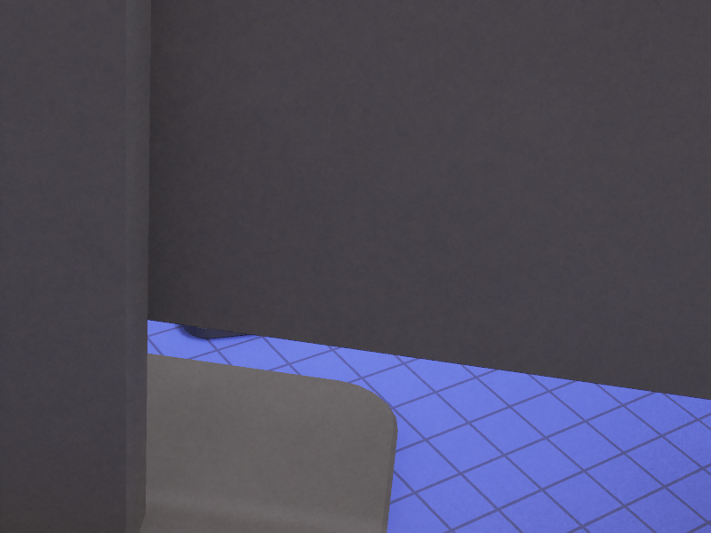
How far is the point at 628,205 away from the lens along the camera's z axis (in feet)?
1.085

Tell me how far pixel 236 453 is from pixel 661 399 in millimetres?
188

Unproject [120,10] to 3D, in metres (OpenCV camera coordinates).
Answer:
(-0.056, -0.062, 0.288)

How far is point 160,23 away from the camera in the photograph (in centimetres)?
31.7

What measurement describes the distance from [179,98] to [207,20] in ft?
0.079

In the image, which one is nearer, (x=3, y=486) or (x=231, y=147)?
(x=231, y=147)

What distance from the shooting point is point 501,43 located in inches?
12.21

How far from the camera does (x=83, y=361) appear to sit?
345 millimetres

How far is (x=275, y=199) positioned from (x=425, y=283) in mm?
50

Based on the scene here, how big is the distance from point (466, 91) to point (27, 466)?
0.177 meters

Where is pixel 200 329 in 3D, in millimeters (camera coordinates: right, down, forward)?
(-66, 27, 509)

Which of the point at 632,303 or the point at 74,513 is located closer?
the point at 632,303

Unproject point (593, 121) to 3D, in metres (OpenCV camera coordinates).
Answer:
(0.063, -0.039, 0.319)

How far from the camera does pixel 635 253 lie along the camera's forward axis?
33.8 centimetres

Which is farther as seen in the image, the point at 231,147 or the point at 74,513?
the point at 74,513

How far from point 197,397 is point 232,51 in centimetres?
18.3

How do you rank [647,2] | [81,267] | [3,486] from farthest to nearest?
[3,486]
[81,267]
[647,2]

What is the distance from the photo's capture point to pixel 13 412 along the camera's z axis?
1.174 feet

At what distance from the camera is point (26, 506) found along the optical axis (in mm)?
378

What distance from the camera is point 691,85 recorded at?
1.020 feet

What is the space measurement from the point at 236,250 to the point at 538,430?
185 millimetres

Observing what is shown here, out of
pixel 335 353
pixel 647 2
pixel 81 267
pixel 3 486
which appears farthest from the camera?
pixel 335 353

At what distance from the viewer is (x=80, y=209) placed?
318mm
